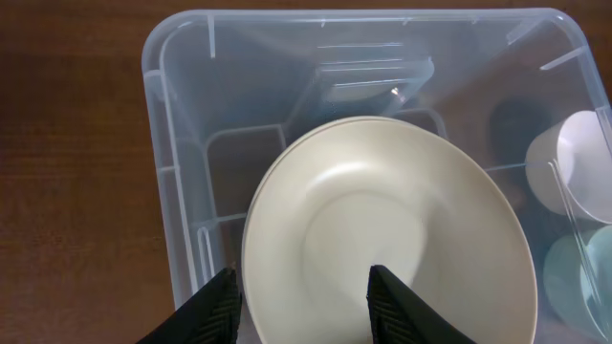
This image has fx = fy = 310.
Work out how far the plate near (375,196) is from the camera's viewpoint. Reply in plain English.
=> Depth: 0.269 metres.
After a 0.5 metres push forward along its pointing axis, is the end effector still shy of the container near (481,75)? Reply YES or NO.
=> NO
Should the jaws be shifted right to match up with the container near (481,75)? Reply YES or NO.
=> YES
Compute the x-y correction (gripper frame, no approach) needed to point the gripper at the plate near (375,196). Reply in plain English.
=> It's 0.059 metres to the right and 0.065 metres down in the gripper's frame.
